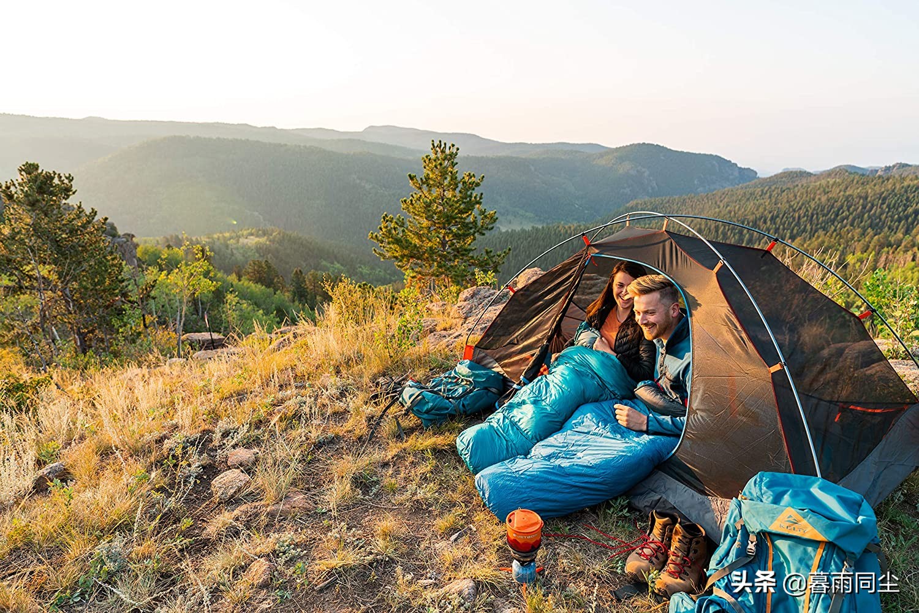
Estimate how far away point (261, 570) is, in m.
2.811
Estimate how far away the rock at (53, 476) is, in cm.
378.7
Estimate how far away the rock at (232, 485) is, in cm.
364.8
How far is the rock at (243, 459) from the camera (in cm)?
398.4
